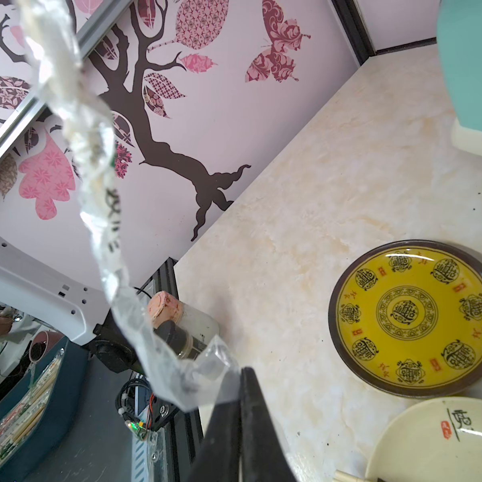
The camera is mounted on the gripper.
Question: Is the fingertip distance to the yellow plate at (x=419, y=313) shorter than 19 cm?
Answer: nope

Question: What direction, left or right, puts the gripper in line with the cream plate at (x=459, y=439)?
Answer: The side of the gripper that the cream plate at (x=459, y=439) is on is the right.

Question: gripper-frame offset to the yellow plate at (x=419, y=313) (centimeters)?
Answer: The hand-frame displacement from the fingertips to the yellow plate at (x=419, y=313) is 17.3 cm right, 9.6 cm down and 14.1 cm forward.

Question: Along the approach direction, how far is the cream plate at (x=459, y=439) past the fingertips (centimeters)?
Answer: The cream plate at (x=459, y=439) lies ahead of the gripper tips, along the gripper axis, by 5.2 cm.

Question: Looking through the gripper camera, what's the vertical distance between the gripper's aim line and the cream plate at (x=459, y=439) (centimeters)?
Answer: Measured in the wrist cam image, the cream plate at (x=459, y=439)'s vertical distance from the end effector's aim line is 12.6 cm down.

